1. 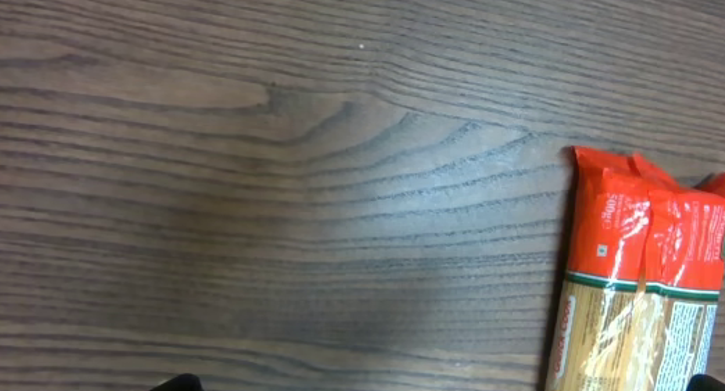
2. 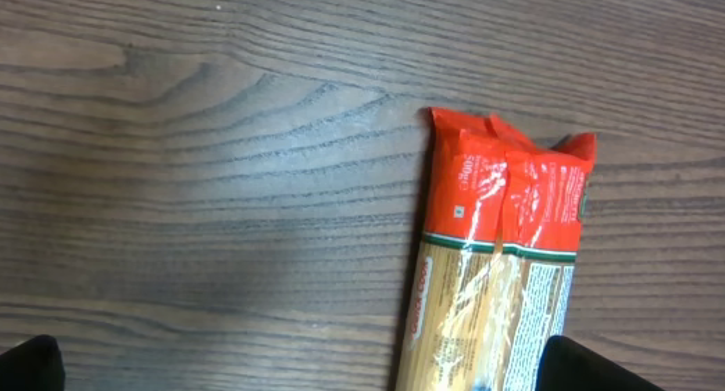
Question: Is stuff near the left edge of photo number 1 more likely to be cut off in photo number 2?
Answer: Yes

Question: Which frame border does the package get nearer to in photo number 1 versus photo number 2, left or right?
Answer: Right

